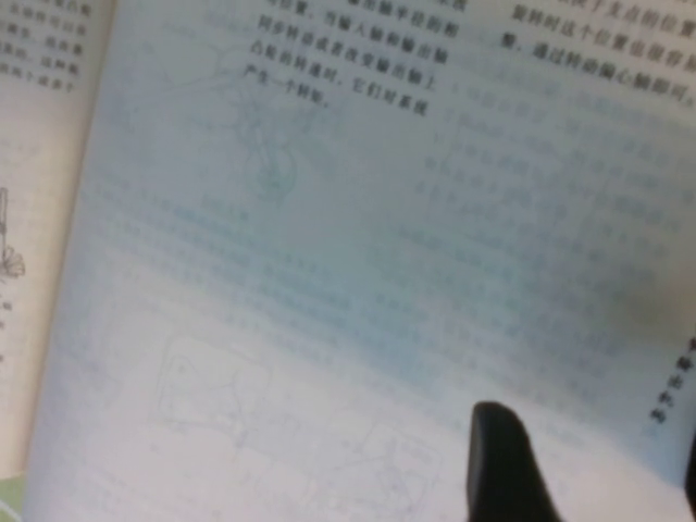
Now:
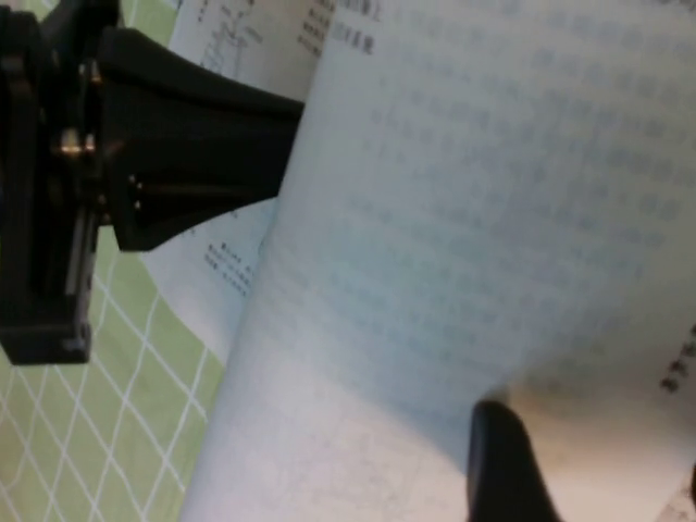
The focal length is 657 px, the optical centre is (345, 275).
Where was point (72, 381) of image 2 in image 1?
out of view
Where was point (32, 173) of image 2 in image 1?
out of view
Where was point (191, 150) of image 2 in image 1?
out of view
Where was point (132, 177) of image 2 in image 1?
out of view
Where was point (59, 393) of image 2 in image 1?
out of view
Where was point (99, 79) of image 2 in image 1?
out of view
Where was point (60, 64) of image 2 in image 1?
out of view
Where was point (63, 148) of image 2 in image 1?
out of view
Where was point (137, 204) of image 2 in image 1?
out of view
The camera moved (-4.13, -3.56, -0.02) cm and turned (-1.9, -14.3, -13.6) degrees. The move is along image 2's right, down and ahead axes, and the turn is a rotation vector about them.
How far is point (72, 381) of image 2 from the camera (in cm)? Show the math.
In image 1: out of view, so can't triangulate
Estimated depth ~ 41.8 cm
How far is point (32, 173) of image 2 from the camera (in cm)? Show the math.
In image 1: out of view, so can't triangulate
Estimated depth ~ 16.6 cm
